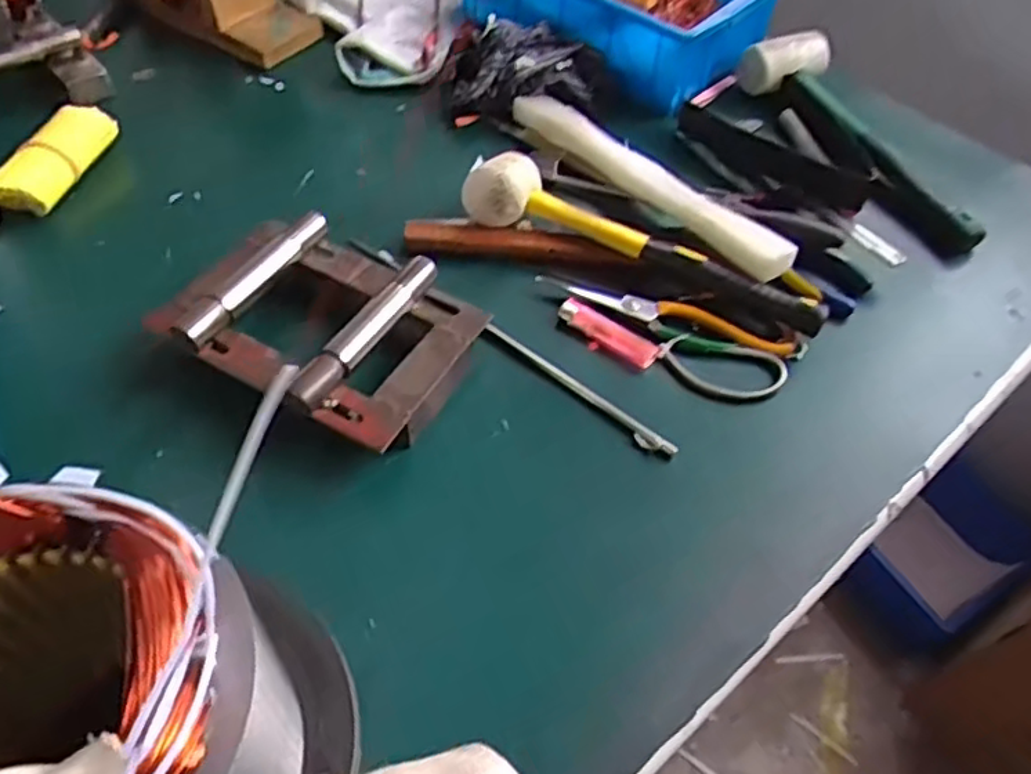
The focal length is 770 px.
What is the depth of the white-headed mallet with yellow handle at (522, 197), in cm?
58.0
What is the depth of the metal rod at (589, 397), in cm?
52.0
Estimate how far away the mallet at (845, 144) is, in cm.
69.1
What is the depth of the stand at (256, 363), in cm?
51.9
